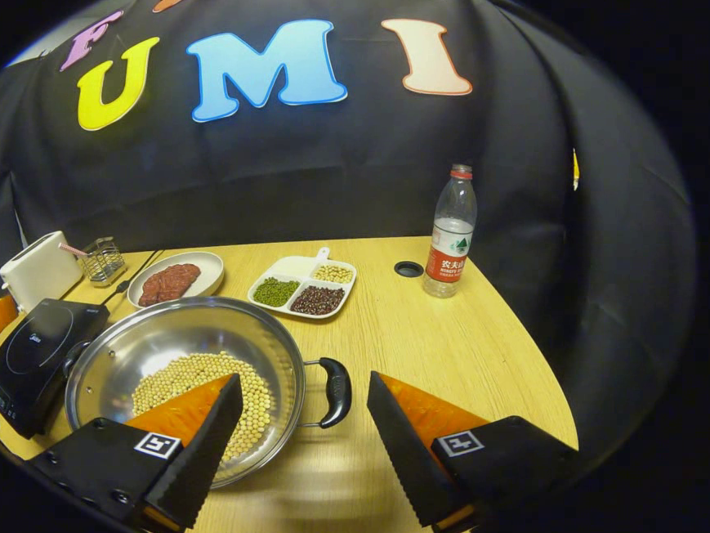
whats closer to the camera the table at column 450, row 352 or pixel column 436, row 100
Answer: The table at column 450, row 352 is in front.
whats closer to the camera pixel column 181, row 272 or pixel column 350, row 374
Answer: Pixel column 350, row 374 is in front.
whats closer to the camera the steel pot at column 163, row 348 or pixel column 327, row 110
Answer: The steel pot at column 163, row 348 is in front.
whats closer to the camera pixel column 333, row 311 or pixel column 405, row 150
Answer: Pixel column 333, row 311 is in front.
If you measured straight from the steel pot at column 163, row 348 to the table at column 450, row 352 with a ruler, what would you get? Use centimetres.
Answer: 38.0 cm or so.
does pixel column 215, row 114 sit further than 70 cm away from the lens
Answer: no
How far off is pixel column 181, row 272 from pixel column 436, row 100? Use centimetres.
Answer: Roughly 70.9 cm.
